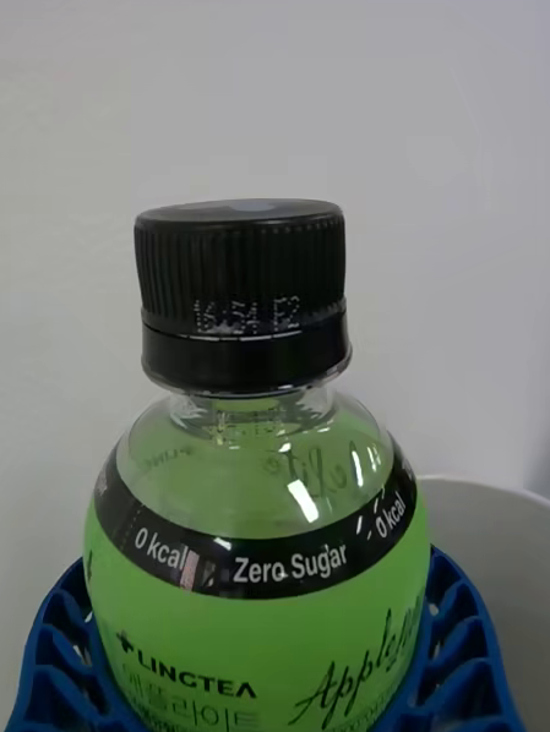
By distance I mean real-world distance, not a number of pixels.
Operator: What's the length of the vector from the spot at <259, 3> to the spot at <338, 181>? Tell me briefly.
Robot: Best guess: 8.8cm.
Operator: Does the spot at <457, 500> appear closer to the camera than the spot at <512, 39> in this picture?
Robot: no
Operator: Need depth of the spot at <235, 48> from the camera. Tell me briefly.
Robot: 20.2cm from the camera.
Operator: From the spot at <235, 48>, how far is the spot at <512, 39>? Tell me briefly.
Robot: Looks like 23.1cm.
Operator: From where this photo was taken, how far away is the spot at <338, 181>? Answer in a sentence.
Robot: I'd say 25.8cm.
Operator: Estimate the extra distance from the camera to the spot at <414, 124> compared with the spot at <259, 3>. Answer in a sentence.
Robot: That's about 8.2cm.
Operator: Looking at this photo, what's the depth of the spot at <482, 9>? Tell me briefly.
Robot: 29.9cm or so.
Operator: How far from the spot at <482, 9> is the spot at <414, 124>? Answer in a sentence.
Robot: I get 8.9cm.
